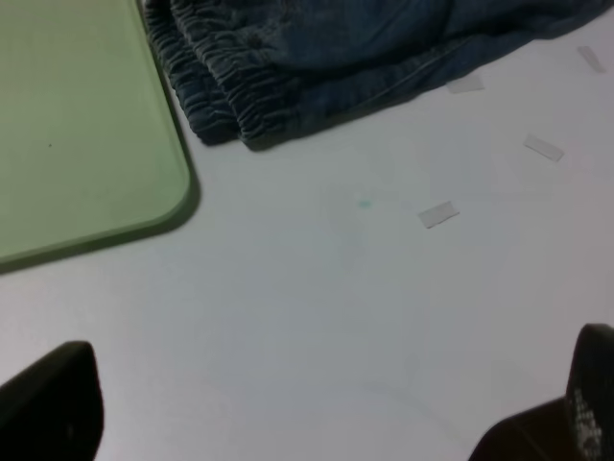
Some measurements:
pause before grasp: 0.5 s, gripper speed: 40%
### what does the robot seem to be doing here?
handling or folding a garment

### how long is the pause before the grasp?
0.5 s

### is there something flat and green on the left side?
yes, there's a flat green thing with rounded corners on the left.

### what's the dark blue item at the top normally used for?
wearing as clothing

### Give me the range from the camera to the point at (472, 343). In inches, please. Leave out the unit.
14.4

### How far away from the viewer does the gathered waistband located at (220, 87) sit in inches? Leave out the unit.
16.1

